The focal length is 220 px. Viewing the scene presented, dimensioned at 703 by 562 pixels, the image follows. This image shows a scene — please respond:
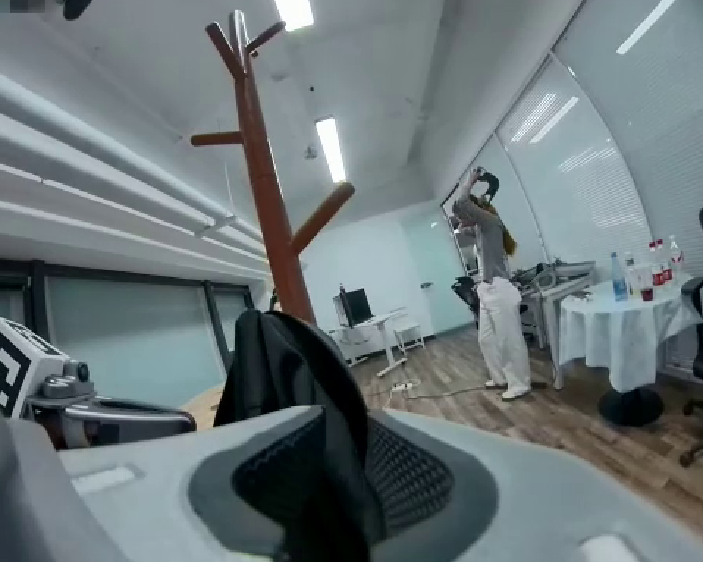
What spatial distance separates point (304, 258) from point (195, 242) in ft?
8.451

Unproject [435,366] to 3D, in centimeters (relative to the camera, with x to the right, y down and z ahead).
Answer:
(113.3, 112.5, 274.8)

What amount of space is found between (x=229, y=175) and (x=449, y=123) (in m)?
3.254

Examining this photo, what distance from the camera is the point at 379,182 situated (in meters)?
4.363

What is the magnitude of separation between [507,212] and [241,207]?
3568 millimetres

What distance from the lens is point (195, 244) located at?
72.45 inches

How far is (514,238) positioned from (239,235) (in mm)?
3102

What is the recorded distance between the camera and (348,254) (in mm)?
4280

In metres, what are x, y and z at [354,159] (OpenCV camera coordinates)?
(0.064, -2.174, 3.736)

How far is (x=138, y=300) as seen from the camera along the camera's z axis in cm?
143.0

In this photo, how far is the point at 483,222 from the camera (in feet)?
4.716

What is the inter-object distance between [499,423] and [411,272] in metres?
3.121

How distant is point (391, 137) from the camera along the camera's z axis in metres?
3.406

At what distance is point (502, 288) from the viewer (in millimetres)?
1444

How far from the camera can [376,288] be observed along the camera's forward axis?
13.656 feet

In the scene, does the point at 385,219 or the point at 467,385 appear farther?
the point at 385,219

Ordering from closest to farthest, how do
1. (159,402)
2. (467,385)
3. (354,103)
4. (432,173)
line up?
(159,402)
(467,385)
(354,103)
(432,173)

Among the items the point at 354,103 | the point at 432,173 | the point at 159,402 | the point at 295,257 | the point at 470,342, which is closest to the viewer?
the point at 295,257

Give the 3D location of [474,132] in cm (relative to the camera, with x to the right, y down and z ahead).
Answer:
(156.1, -189.9, 237.9)

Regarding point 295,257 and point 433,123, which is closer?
point 295,257

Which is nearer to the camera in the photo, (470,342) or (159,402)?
(159,402)

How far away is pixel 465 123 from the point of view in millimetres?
2467

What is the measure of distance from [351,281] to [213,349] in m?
2.689
